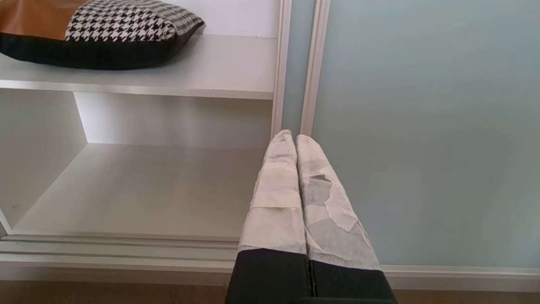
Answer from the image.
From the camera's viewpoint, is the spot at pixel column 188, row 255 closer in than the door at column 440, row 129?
no
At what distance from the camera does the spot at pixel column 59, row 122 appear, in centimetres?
about 103.1 centimetres
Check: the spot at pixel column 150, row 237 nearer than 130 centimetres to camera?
yes
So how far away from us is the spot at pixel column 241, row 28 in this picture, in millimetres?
about 988 millimetres
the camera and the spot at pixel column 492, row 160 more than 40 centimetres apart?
yes
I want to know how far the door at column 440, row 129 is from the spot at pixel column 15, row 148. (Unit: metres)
about 1.039 metres
